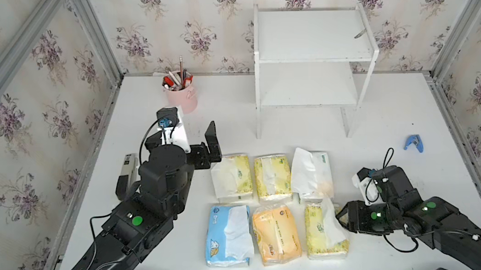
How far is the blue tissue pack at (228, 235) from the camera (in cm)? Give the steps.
Edge pixels: (205, 235), (252, 235)
Real size ≈ 11.4 cm
Apparent size = 252 − 205 = 47 px
Focal length ≈ 340 px
Distance = focal length × real size / apparent size = 340 × 11.4 / 47 = 82.5 cm
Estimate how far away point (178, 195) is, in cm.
54.5
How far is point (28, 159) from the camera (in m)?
0.814
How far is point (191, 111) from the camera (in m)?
1.116
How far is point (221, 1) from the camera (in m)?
1.052
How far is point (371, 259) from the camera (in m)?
0.832
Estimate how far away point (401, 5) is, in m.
1.073
